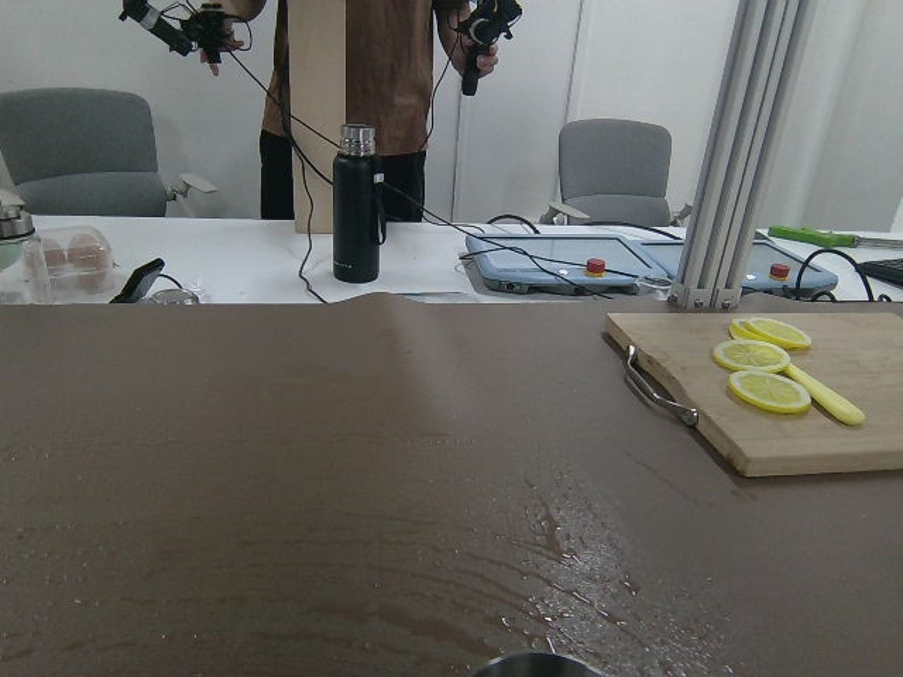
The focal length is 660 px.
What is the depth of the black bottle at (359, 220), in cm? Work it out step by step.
Actual size ≈ 22.8 cm
Endpoints: (359, 126), (359, 282)
Size in pixels = 282 - 126 = 156 px
Depth = focal length * actual size / size in pixels = 660 * 22.8 / 156 = 96.5 cm
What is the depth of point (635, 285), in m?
1.007
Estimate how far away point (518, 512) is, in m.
0.386
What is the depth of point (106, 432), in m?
0.429
